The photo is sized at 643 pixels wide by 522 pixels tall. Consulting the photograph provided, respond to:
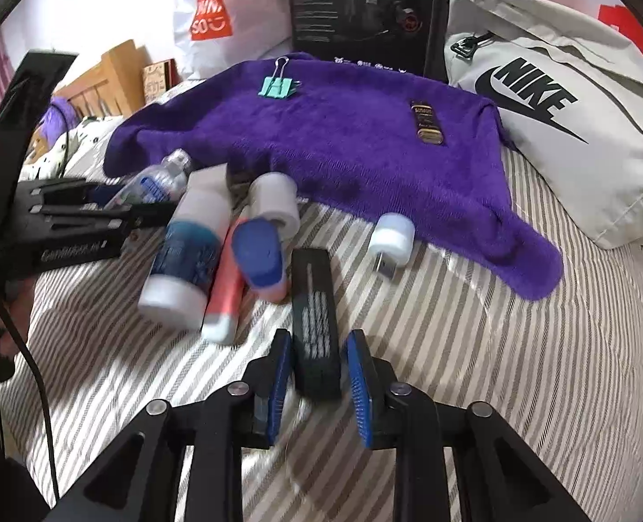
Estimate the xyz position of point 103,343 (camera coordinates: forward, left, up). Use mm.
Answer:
(124, 138, -51)

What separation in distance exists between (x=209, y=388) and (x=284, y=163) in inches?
5.22

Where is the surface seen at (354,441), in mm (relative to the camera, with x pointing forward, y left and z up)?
(100, -15, -80)

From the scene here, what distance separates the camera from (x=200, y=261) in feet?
0.41

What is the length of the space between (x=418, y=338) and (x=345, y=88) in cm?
28.8

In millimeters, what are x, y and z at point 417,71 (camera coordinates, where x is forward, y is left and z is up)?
(291, -133, 264)

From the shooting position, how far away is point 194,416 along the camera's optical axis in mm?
63

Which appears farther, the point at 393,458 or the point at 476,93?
the point at 476,93

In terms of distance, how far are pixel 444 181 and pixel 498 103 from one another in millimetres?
143

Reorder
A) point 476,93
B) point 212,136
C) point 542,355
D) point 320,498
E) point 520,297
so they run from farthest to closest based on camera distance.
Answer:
point 476,93 > point 212,136 > point 520,297 > point 542,355 > point 320,498

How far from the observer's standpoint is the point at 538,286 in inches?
4.71

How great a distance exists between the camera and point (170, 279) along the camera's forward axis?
0.366ft

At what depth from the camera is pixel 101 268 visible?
15.6 cm

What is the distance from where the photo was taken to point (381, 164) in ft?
0.64

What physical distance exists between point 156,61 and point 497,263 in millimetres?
989

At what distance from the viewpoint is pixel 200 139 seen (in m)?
0.17

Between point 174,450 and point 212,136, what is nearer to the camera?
point 174,450

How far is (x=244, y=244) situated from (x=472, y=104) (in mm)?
269

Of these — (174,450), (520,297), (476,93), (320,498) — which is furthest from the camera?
(476,93)

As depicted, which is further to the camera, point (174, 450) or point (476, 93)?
point (476, 93)

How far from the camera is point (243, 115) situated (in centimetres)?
25.4

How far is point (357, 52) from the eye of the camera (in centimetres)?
30.5

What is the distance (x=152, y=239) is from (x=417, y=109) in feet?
0.89
